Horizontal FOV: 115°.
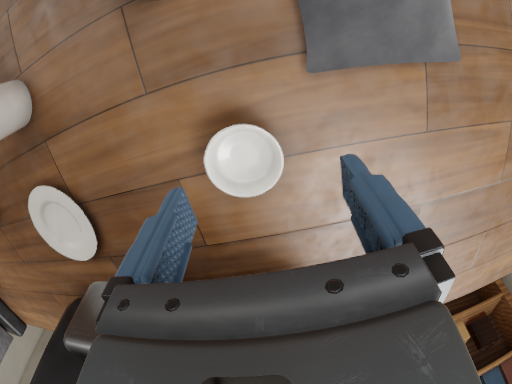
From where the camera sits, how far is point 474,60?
227mm

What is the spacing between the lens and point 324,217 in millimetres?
359

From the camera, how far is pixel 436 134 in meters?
0.29

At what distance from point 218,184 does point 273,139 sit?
0.278ft

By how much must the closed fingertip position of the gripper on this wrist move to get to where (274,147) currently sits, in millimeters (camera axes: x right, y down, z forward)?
(16, -49, 130)

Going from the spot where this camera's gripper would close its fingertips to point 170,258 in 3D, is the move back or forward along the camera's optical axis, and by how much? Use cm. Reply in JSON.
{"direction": "back", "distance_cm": 3.5}

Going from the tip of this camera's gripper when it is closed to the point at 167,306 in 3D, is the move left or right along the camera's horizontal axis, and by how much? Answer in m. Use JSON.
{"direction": "left", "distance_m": 0.029}

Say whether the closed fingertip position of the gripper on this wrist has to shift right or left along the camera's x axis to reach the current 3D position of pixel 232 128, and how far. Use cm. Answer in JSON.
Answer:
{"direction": "left", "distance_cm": 3.0}

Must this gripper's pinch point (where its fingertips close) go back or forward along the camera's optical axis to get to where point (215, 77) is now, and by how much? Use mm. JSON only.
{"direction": "forward", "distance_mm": 111}

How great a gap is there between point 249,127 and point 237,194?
84mm

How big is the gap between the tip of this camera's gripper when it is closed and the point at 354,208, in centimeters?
5.5

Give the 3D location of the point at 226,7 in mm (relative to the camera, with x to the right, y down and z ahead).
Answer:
(-32, -199, 223)

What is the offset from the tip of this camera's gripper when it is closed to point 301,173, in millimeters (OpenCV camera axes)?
(54, -23, 171)

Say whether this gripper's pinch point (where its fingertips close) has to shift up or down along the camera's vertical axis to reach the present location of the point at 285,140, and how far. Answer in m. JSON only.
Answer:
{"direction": "up", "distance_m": 0.062}

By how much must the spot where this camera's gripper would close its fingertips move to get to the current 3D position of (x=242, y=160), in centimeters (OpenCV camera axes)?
(-2.1, -3.8, 15.5)

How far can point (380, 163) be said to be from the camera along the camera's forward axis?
31.4 centimetres

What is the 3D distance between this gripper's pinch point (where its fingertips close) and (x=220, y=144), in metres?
0.16

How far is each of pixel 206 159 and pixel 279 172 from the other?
0.08 m

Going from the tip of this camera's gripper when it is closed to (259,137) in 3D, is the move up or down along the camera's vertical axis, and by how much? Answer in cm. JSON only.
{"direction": "up", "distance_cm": 6.2}

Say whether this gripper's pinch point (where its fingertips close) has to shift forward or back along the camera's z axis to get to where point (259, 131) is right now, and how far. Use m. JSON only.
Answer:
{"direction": "forward", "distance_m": 0.113}
